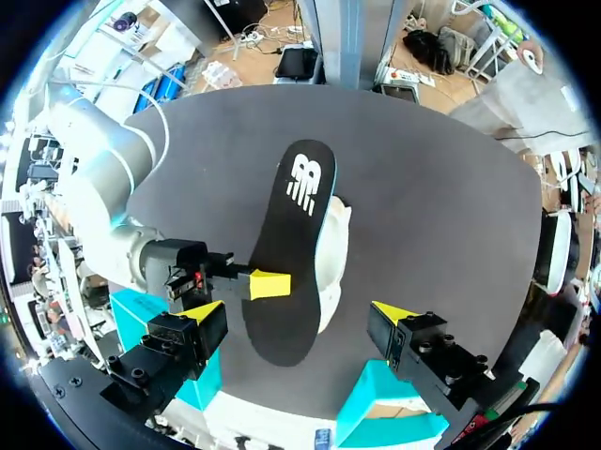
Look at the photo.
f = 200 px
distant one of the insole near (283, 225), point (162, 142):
Point (162, 142).
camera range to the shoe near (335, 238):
12.9 inches.
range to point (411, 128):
14.0 inches.
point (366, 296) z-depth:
15.7 inches.
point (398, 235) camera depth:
14.9 inches.
